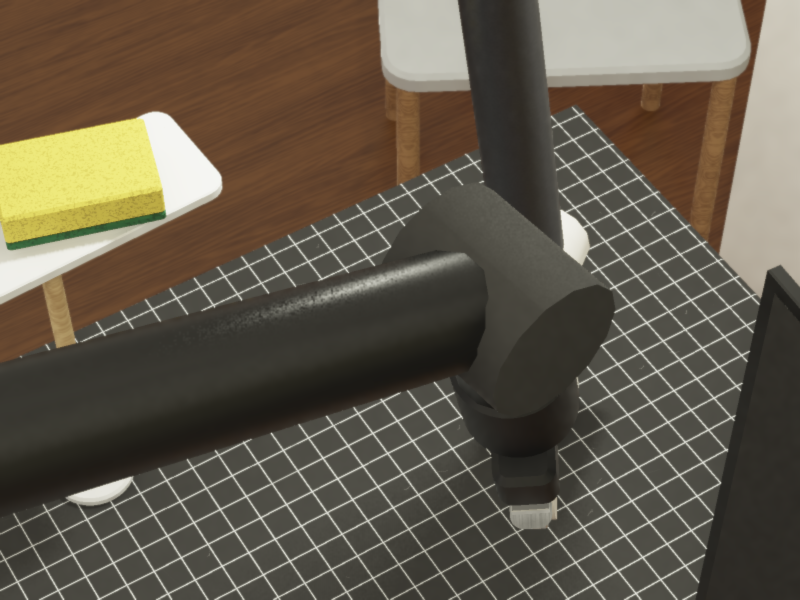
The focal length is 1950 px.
**Question:** Give me the range from the camera to the spot at (773,485).
A: 195cm
B: 103cm
C: 54cm
**Answer:** B: 103cm

**Question:** Give me the range from the camera to the sponge at (78,184).
A: 197cm
B: 40cm
C: 68cm
D: 116cm
**Answer:** D: 116cm

**Question:** Give me the range from the camera to the spot at (121,483).
A: 138cm
B: 52cm
C: 84cm
**Answer:** A: 138cm

**Question:** Give me the range from the camera to the spot at (260,403).
A: 44cm
B: 77cm
**Answer:** B: 77cm

